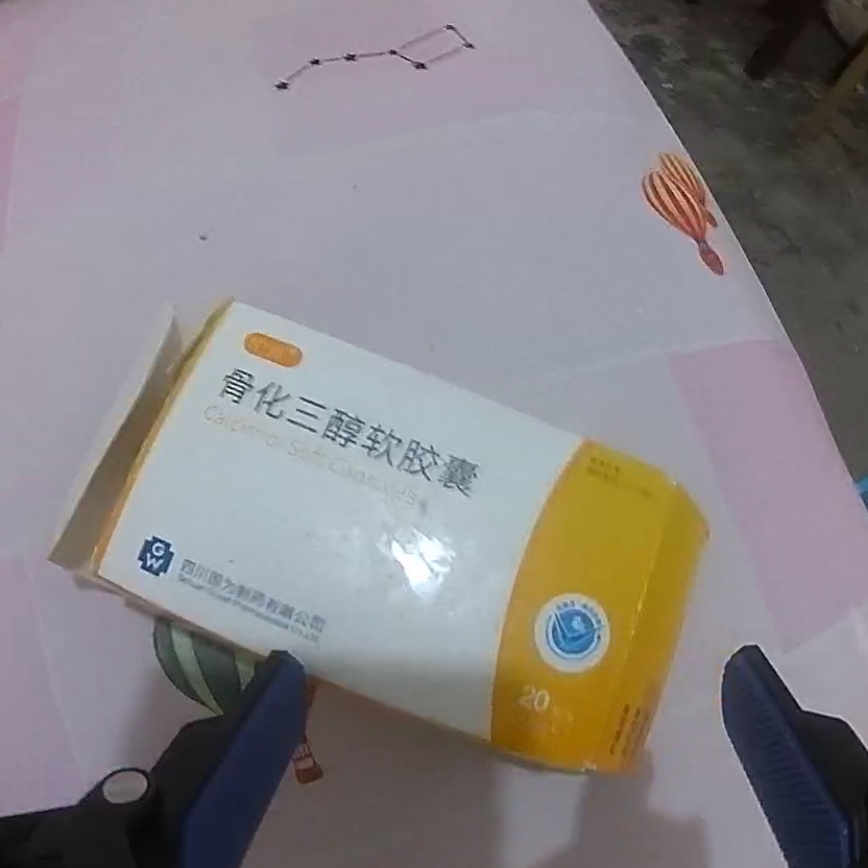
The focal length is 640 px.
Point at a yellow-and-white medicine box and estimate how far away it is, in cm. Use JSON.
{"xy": [400, 517], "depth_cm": 13.9}
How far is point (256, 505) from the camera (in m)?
0.133
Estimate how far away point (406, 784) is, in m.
0.148
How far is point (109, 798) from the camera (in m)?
0.064
